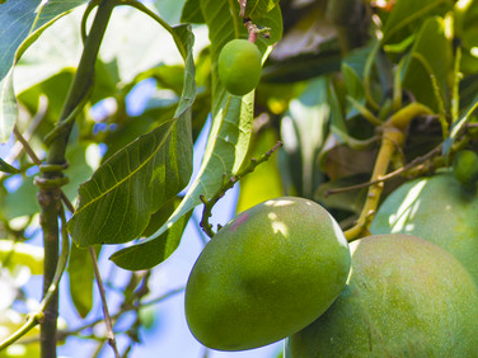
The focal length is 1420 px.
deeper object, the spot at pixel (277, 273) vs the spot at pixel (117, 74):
spot at pixel (117, 74)
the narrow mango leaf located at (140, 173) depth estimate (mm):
758
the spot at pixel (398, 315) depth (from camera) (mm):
727
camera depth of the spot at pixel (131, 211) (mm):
757
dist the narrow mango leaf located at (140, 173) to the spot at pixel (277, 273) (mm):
111
